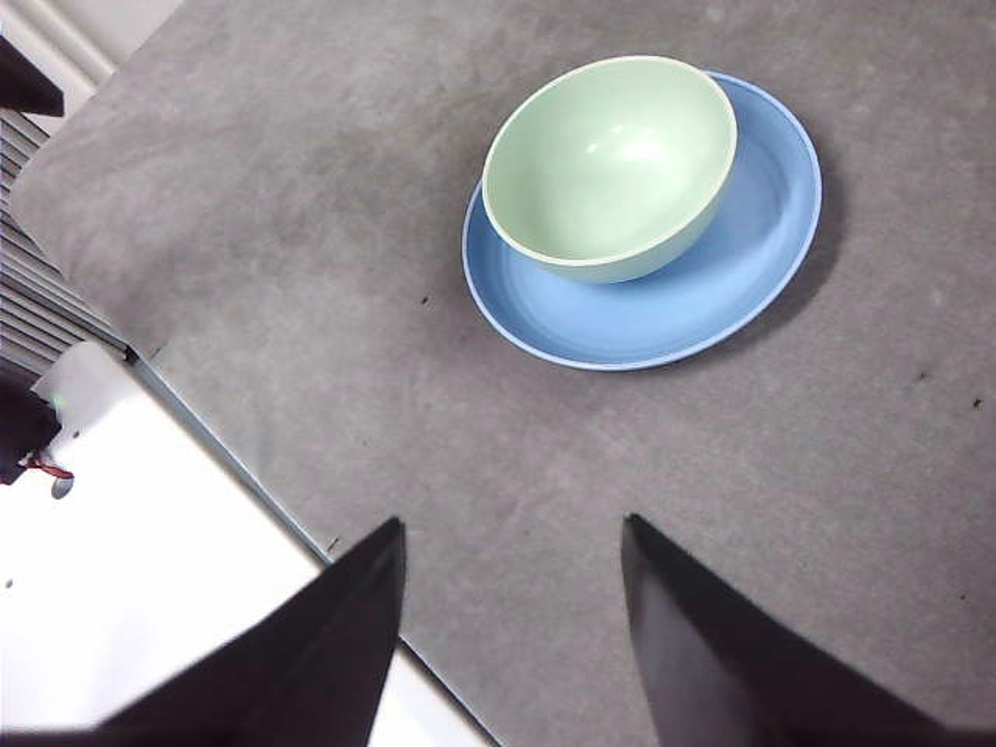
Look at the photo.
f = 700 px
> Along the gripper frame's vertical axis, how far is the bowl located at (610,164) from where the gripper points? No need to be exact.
up: 36 mm
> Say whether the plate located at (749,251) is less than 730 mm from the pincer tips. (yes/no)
yes
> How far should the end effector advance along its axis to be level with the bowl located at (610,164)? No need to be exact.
332 mm
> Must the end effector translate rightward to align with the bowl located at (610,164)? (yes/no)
yes
